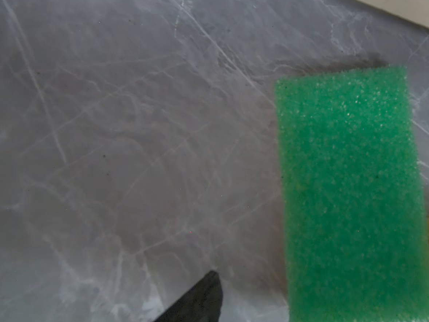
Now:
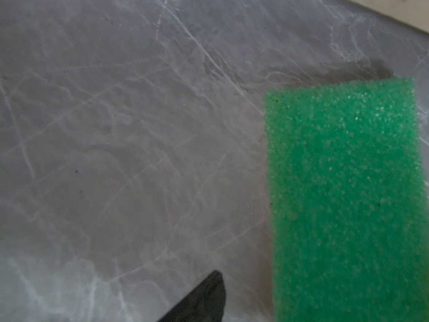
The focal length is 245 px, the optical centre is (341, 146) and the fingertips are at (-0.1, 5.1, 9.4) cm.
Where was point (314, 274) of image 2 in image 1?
[320, 237]
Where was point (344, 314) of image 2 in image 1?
[348, 273]
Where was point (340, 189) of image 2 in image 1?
[343, 164]
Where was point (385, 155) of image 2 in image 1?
[381, 133]
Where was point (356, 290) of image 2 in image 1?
[358, 251]
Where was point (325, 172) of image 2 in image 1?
[329, 149]
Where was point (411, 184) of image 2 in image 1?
[405, 158]
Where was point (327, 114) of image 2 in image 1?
[331, 99]
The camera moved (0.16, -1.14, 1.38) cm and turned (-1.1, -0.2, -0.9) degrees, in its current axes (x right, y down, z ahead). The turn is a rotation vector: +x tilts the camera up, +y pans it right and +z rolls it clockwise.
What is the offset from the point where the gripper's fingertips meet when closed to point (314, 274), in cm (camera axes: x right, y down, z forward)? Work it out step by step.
In image 1: (320, 237)
Lens distortion: small
Without the rotation = (320, 237) rotated by (1.1, 0.2, 0.9) degrees = (320, 231)
Parallax in y = 231 - 274 = -43 px
Pixels from centre = 231 - 146 = 85 px
Depth = (focal length * move down - pixels from centre * move ahead) / parallax = (245 * (-1.14) - 85 * 1.38) / (-43) = (-279.3 - 117.3) / (-43) = -396.6 / (-43) = 9.2 cm
Right of the camera ≈ -1.0 cm
Down from the camera ≈ 4.5 cm
Offset = (right, down, depth) - fingertips = (-1.0, 4.5, 9.2) - (-0.1, 5.1, 9.4) = (-0.9, -0.6, -0.2) cm
Between the fingers? yes
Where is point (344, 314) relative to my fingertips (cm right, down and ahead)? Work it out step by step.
In image 1: (348, 273)
Lens distortion: small
Without the rotation = (348, 273) rotated by (1.1, 0.2, 0.9) degrees = (347, 267)
Parallax in y = 267 - 314 = -47 px
Pixels from centre = 267 - 146 = 121 px
Depth = (focal length * move down - pixels from centre * move ahead) / parallax = (245 * (-1.14) - 121 * 1.38) / (-47) = (-279.3 - 166.98) / (-47) = -446.28 / (-47) = 9.5 cm
Right of the camera ≈ 0.1 cm
Down from the camera ≈ 6.1 cm
Offset = (right, down, depth) - fingertips = (0.1, 6.1, 9.5) - (-0.1, 5.1, 9.4) = (0.2, 1.0, 0.1) cm
Between the fingers? yes
